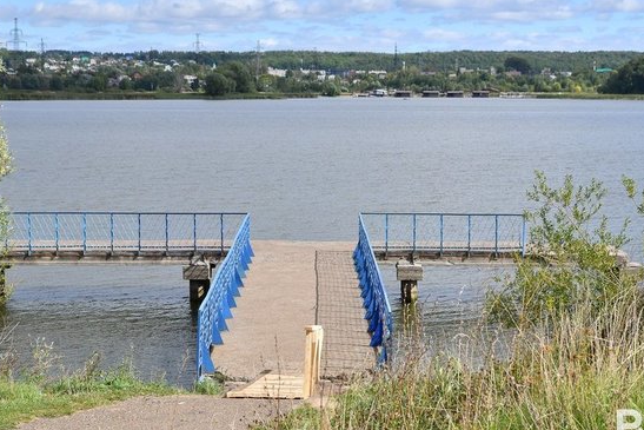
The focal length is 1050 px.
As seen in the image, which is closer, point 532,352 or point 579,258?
point 532,352

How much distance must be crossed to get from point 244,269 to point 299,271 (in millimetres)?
1505

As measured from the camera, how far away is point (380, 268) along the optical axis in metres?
34.7

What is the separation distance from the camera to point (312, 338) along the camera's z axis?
33.4 feet

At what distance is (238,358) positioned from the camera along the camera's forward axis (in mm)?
18023

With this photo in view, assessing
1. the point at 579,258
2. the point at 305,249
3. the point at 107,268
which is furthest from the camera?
the point at 107,268

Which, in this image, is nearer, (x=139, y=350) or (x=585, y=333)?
(x=585, y=333)

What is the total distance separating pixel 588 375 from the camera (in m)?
7.25

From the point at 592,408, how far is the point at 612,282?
703 centimetres

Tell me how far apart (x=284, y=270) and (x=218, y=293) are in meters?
6.46

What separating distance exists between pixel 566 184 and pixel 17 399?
27.4 feet

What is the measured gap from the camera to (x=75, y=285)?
32961mm

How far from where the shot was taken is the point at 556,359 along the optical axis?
8.17 m

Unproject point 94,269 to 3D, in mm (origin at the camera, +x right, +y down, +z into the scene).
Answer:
(-7748, 1847, 35714)

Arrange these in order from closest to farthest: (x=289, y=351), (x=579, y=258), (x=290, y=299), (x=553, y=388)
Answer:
1. (x=553, y=388)
2. (x=579, y=258)
3. (x=289, y=351)
4. (x=290, y=299)

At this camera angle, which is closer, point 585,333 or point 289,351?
point 585,333

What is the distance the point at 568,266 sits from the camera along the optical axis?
14.9 meters

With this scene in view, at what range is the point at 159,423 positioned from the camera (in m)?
10.8

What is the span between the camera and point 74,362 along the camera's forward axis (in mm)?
22834

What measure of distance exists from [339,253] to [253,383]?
15.6 meters

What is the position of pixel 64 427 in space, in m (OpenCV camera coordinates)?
(-2.66, 2.19, 10.81)

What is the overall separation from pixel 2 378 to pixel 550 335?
858 centimetres

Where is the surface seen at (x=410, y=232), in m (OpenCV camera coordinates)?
(3.35, 0.67, 39.79)
